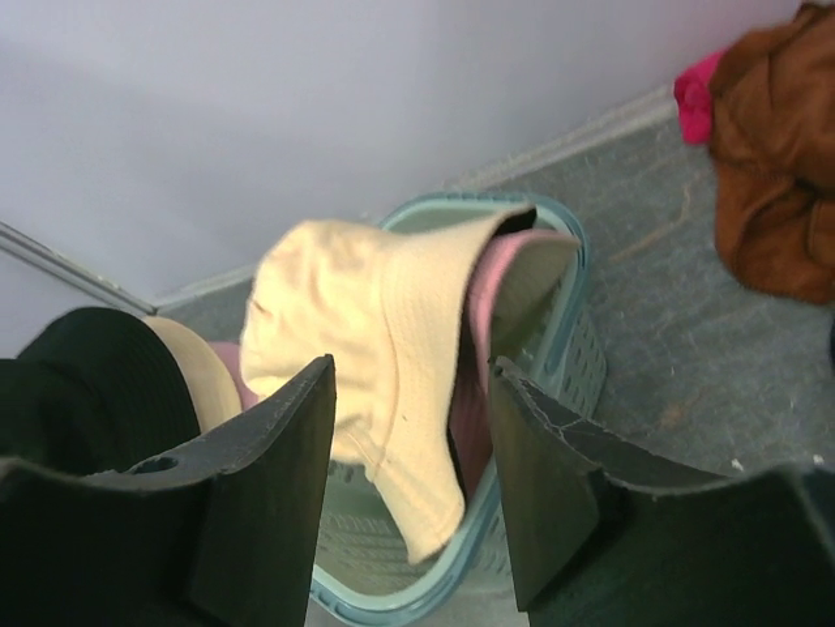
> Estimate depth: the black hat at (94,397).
396 mm.
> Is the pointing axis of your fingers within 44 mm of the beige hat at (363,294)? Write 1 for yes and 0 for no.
0
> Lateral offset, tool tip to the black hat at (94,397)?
Left by 251 mm.
